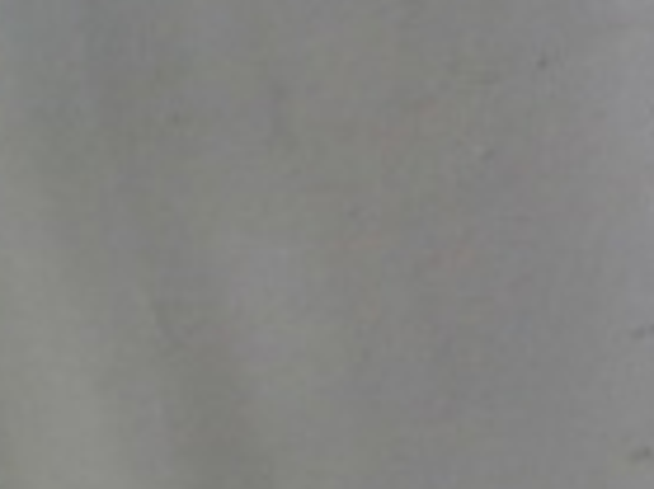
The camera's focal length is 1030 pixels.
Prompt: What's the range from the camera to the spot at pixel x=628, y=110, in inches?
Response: About 8.0 in.

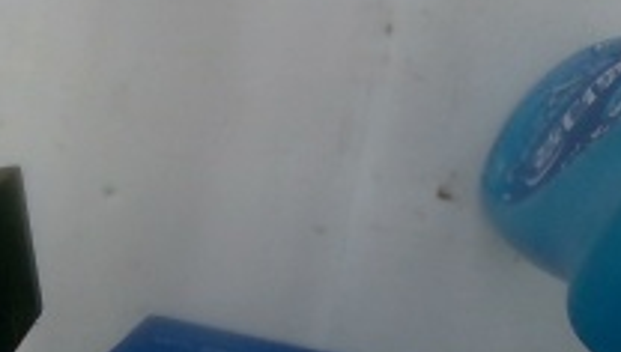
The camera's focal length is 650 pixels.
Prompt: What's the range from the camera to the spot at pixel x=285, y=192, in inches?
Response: About 11.7 in.

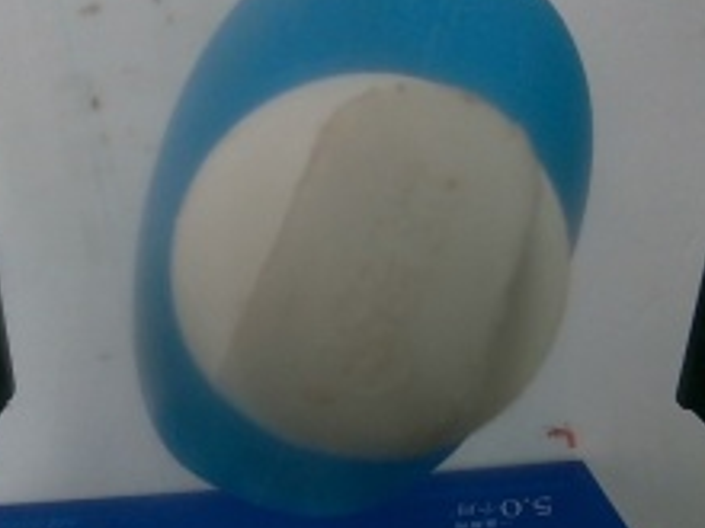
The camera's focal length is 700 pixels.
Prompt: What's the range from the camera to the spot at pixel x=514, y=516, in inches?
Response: About 9.2 in.

